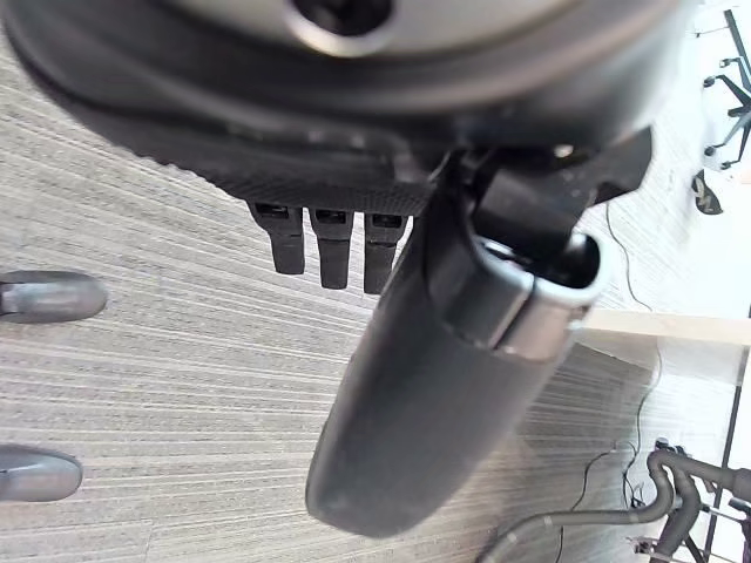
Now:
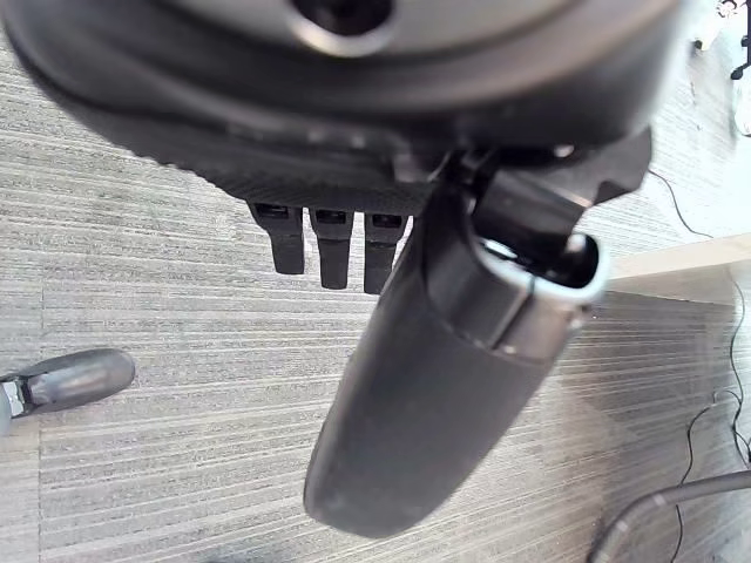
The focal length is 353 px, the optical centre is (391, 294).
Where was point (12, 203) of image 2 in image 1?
[21, 108]
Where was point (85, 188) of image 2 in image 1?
hidden
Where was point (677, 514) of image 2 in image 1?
[560, 536]
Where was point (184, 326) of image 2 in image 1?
[164, 271]
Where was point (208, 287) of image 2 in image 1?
[196, 240]
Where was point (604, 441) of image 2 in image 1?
[515, 461]
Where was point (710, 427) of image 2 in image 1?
[606, 469]
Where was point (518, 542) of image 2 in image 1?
[420, 535]
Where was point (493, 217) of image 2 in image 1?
on the gripper
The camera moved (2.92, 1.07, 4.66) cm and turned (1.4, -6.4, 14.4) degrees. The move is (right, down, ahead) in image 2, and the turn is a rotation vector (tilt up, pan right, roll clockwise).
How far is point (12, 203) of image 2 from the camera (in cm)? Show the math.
Same point in image 1: (21, 108)
Lens distortion: too large to triangulate
Depth ≈ 46.1 cm
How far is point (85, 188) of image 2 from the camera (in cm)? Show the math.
Same point in image 1: hidden, so can't triangulate
Depth ≈ 49.8 cm
